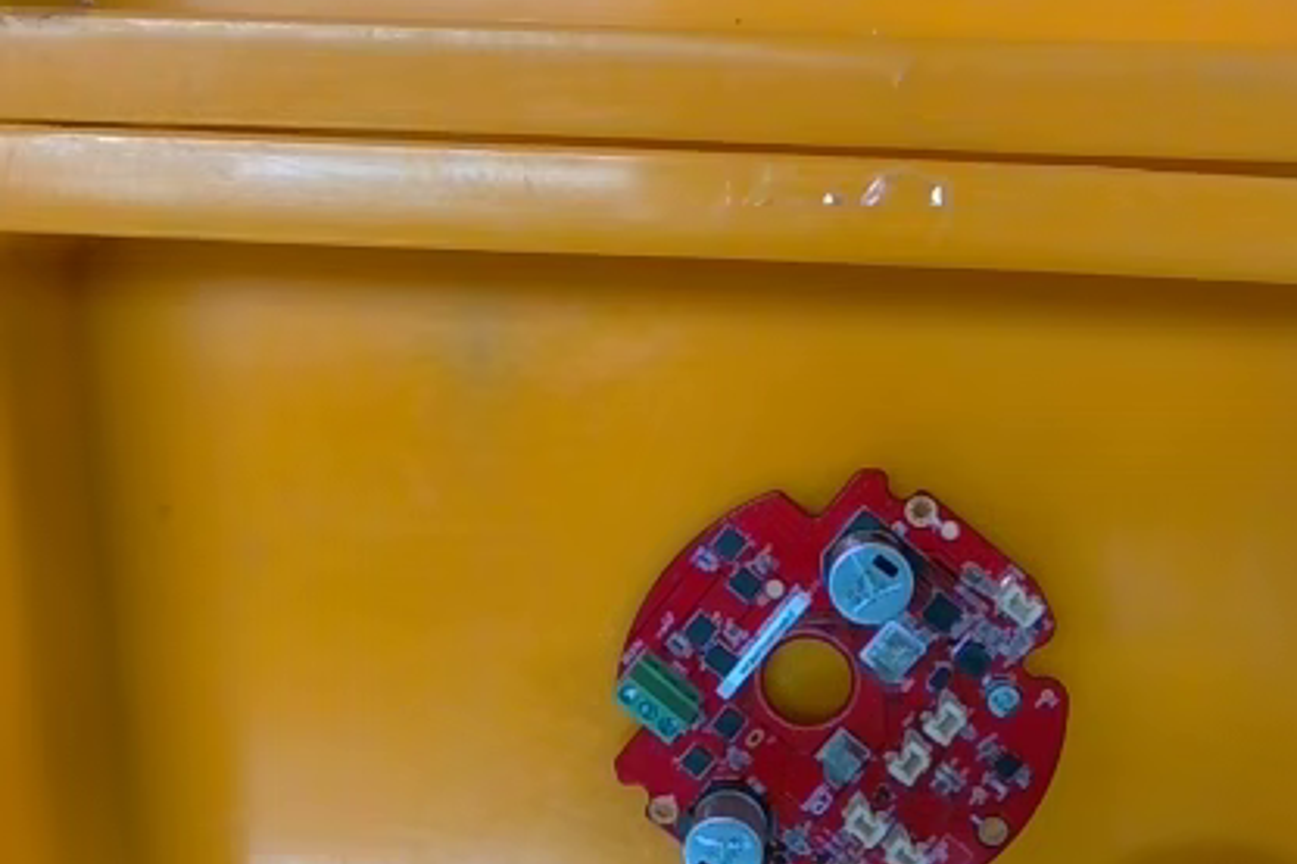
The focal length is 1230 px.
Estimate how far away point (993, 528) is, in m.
0.254
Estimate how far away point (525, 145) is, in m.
0.173
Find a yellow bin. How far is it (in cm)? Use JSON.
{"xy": [428, 101], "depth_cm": 17.0}
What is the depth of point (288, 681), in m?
0.260
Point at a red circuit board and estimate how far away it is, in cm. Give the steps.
Pixel: (968, 625)
Endpoints: (674, 566), (1014, 834)
Size in pixels = sqrt((1014 - 674)**2 + (834 - 566)**2) = 433 px
Physical size ~ 9.1 cm
Distance from the camera = focal length * physical size / size in pixels = 1230 * 9.1 / 433 = 25.8 cm
